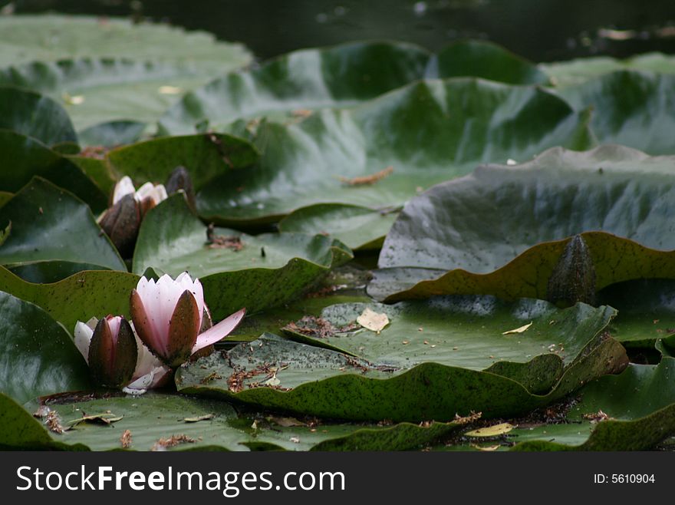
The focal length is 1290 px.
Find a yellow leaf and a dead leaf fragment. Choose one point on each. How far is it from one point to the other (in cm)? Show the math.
Yellow leaf: at (491, 430), depth ≈ 67.2 cm
Dead leaf fragment: at (367, 178), depth ≈ 103.2 cm
Gap across the image ≈ 16.2 cm
Depth gap = 103.2 - 67.2 = 36.0 cm
Straight-line distance = sqrt(gap across the image^2 + depth gap^2) = sqrt(16.2^2 + 36.0^2) = 39.5 cm
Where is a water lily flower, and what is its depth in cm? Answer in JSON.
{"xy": [175, 318], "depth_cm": 69.9}
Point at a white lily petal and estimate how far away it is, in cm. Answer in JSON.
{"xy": [218, 331], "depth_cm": 73.0}
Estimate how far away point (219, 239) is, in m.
0.891
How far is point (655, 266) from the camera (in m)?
0.788
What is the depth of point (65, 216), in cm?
83.9
